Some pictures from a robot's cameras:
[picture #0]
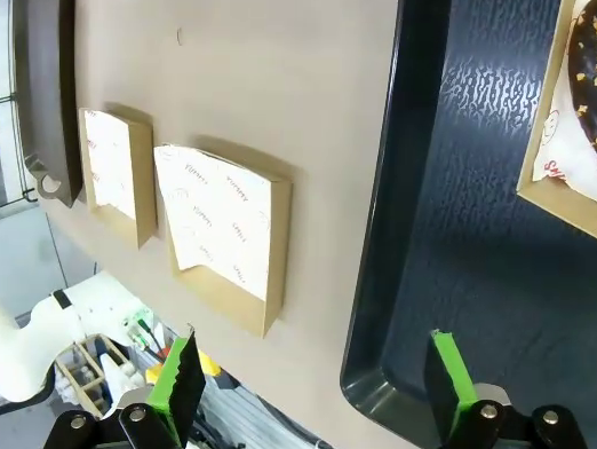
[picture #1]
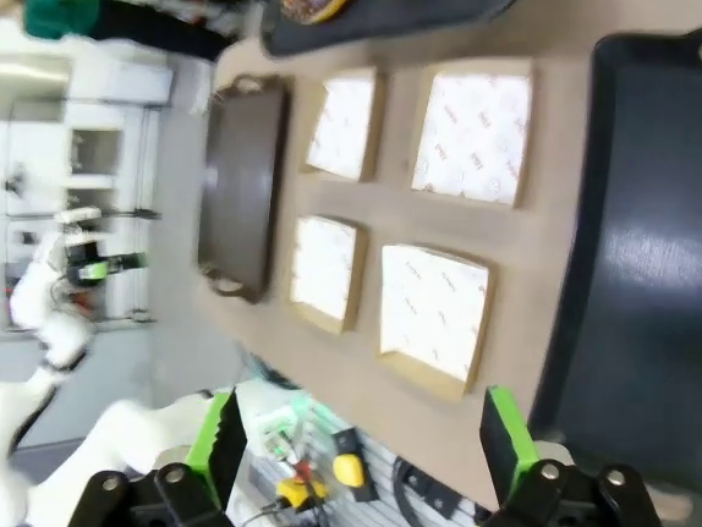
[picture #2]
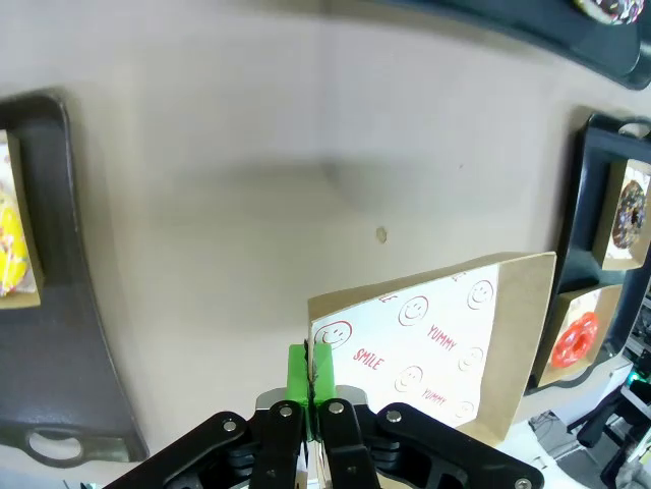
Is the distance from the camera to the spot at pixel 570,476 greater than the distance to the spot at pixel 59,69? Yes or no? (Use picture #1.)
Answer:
no
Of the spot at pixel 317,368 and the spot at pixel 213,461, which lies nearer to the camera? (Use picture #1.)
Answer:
It looks like the spot at pixel 213,461 is nearer.
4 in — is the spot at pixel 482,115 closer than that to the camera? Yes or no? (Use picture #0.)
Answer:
no
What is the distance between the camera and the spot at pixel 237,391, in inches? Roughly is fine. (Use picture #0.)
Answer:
Depth: 29 in.
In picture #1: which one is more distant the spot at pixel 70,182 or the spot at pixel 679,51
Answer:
The spot at pixel 70,182 is further away.
